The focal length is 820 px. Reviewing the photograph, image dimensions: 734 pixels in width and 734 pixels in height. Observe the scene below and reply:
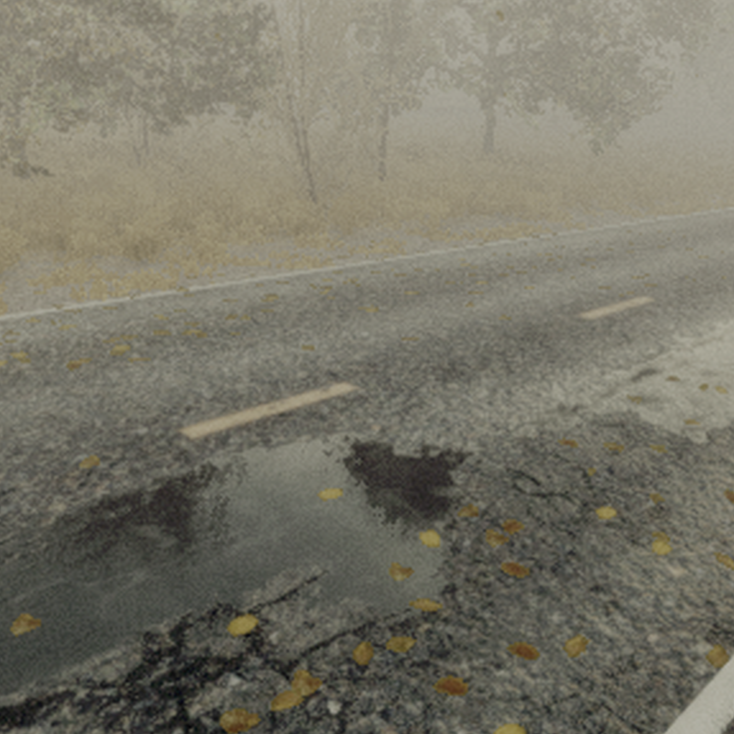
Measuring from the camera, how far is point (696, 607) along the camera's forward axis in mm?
4204

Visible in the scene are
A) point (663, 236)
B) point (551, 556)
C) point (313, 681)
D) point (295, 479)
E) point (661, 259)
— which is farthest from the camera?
point (663, 236)

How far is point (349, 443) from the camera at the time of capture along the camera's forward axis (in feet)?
18.7

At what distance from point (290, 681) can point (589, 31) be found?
21550mm

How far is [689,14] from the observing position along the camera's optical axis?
22.6m

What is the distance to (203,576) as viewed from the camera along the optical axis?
4.22m

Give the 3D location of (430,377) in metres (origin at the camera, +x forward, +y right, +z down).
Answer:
(6.95, 0.57, 0.08)

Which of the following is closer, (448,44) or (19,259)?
(19,259)

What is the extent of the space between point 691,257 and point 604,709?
34.6 feet

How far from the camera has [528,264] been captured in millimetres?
11554

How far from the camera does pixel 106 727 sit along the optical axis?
3.33 metres

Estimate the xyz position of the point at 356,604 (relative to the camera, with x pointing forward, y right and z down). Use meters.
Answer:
(4.08, -0.03, 1.16)

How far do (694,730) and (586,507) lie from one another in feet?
5.75

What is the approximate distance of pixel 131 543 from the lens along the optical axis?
176 inches

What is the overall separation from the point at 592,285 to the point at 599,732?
776 centimetres

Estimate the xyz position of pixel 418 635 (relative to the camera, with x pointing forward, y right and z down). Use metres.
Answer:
(3.89, 0.26, 1.26)

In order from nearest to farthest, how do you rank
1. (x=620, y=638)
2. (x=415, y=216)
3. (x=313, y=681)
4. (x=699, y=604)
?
(x=313, y=681) → (x=620, y=638) → (x=699, y=604) → (x=415, y=216)

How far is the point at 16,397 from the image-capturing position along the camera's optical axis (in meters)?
6.24

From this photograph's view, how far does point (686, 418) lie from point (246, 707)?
4.42m

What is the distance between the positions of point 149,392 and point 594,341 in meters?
4.34

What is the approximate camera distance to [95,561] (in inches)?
170

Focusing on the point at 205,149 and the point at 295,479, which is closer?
the point at 295,479

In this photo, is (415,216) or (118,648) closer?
(118,648)
